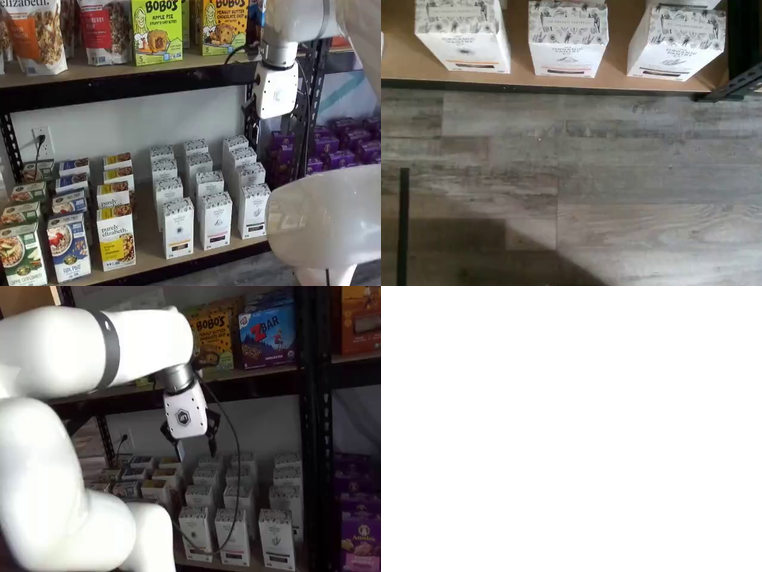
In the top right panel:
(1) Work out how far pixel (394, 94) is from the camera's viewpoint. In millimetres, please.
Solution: Estimated at 789 mm.
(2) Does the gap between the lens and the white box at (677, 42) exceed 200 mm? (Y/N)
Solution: Y
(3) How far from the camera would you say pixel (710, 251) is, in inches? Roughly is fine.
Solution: I'd estimate 31 in.
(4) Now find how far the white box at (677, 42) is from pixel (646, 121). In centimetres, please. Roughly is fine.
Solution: Looks like 27 cm.
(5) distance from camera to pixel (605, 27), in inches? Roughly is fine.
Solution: Roughly 22 in.
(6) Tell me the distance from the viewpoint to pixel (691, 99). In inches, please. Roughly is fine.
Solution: 32 in.
